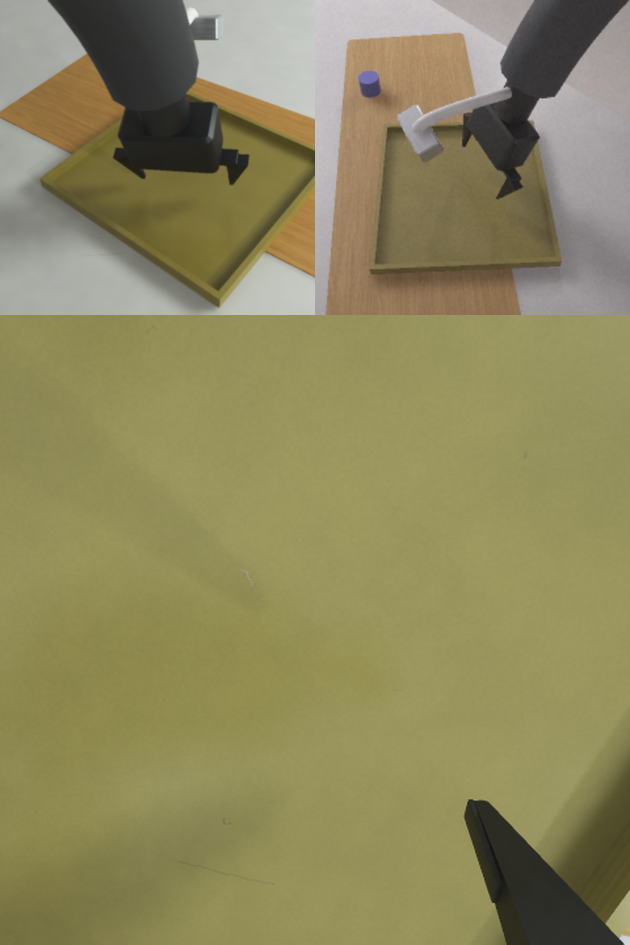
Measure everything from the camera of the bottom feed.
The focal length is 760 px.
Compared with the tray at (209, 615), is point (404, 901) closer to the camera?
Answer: no
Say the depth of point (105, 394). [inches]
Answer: 5.3 inches, roughly.
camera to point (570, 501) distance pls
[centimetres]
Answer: That's 16.4 centimetres.
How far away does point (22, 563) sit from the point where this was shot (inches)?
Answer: Depth: 5.6 inches.
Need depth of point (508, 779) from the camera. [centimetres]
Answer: About 18.6 centimetres from the camera.
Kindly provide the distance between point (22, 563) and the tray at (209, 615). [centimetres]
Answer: About 3.8 centimetres.
